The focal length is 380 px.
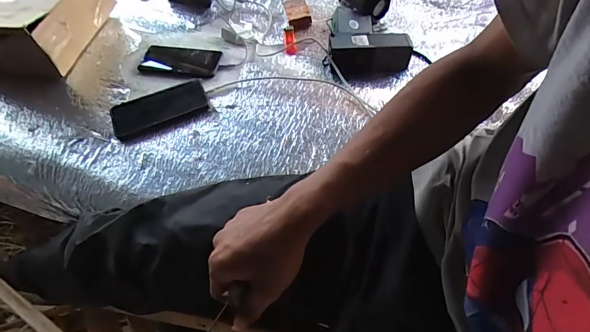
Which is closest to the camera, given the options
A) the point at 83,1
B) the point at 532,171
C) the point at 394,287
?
the point at 532,171

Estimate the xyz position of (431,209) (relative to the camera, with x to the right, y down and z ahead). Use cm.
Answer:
(13.4, 4.3, 37.5)

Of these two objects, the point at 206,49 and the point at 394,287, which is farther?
the point at 206,49

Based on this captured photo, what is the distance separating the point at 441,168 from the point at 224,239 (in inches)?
8.92

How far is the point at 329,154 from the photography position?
61.9 centimetres

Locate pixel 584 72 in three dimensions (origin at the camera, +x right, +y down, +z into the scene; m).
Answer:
(0.143, -0.046, 0.189)

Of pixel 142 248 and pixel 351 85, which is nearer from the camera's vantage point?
pixel 142 248

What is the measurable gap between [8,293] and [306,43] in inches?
27.51

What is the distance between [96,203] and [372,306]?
0.455m

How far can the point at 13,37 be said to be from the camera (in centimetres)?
68.1

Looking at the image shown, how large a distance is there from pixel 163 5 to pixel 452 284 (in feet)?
2.892

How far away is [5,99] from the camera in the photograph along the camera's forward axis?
726 millimetres

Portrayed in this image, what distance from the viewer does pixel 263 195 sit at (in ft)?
1.529

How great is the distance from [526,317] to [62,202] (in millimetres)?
653

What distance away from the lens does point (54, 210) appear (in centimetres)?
63.9

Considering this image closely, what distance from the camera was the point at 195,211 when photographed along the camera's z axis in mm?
470

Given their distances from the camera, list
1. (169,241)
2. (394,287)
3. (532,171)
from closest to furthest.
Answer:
(532,171) < (394,287) < (169,241)

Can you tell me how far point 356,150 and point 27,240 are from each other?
117.9cm

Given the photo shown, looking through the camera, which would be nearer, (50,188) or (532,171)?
(532,171)

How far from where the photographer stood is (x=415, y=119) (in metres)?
0.330

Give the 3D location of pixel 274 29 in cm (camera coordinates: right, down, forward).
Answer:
(-4.6, -30.2, 84.5)

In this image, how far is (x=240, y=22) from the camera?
85.8cm

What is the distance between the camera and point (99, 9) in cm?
83.2
